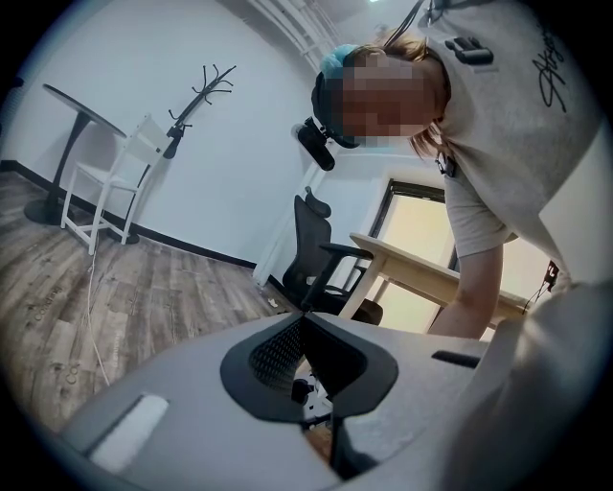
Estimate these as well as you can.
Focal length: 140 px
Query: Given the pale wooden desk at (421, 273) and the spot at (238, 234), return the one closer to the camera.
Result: The pale wooden desk at (421, 273).
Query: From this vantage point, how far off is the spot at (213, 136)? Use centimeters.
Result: About 106 cm.
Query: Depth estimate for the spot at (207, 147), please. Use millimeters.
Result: About 1070 mm.
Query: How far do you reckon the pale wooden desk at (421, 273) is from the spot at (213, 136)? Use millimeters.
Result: About 1777 mm.
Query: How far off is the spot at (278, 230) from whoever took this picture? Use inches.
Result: About 66 in.
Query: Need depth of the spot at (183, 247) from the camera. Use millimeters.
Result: About 1208 mm.
